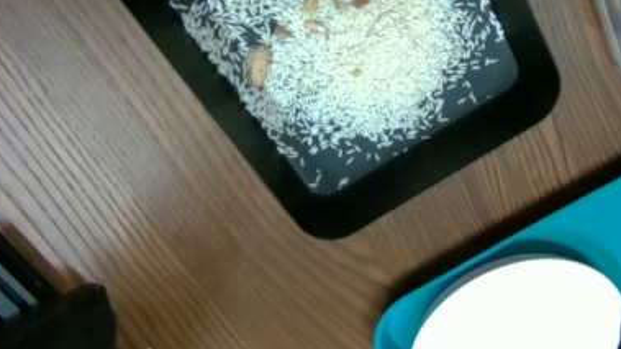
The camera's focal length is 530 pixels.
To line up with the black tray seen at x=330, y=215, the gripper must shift left.
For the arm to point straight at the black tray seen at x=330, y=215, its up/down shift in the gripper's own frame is 15 cm down.
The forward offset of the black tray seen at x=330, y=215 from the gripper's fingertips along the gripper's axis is 24 cm.
